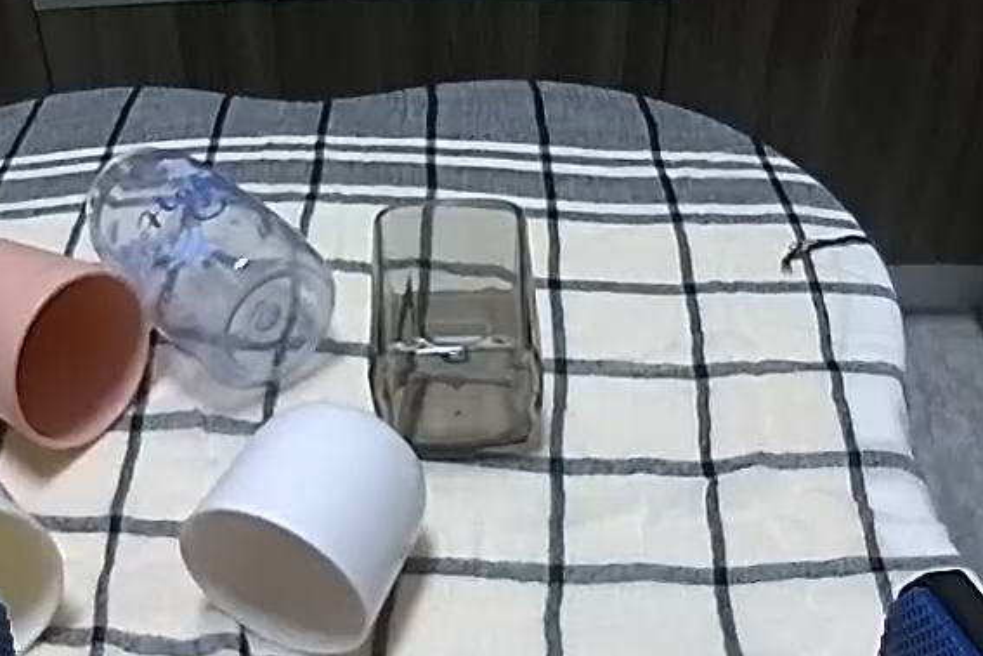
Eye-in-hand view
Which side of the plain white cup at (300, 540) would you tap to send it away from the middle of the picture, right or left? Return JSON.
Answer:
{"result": "right"}
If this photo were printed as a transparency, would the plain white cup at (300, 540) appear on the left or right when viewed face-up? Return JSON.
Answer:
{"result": "left"}
